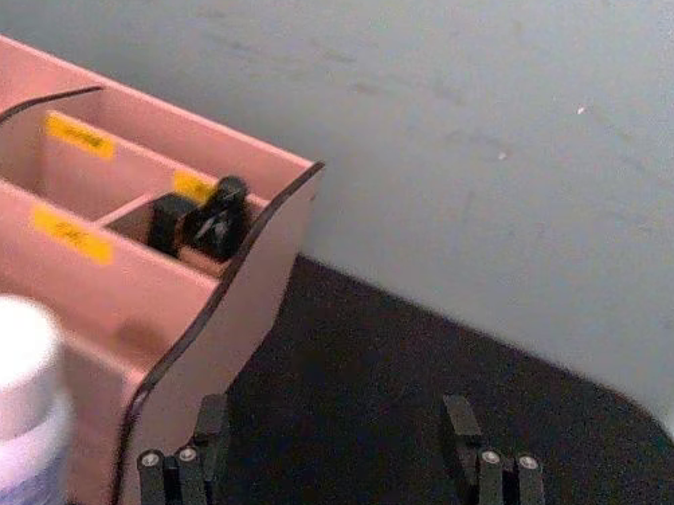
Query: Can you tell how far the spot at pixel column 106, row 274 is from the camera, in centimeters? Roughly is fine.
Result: 27
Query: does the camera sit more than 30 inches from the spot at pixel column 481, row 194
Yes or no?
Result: no
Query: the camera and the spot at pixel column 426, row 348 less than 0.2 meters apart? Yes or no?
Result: no
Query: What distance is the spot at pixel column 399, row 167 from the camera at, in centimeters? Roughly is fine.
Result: 45
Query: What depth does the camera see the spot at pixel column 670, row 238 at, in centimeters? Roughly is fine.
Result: 41
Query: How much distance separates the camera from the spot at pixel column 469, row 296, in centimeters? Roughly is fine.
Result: 48
